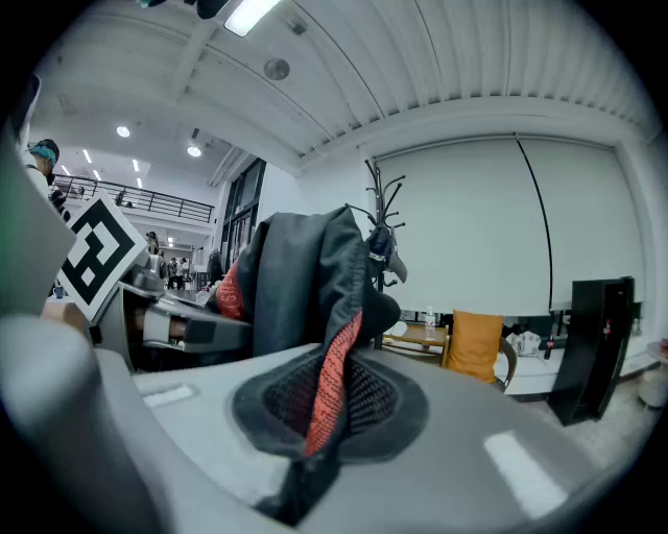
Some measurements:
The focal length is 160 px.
The distance from the camera to pixel (343,399) is 7.9 cm.
Between pixel (295,223) and pixel (271,193), the one that lies farther from the camera is pixel (271,193).
Measured from the camera, pixel (440,272) sits behind pixel (332,354) by 121.8 cm.
The distance between the lens and pixel (261,198) is 304.1 cm.
Pixel (413,326) has a depth from the camera of 118.4 cm.
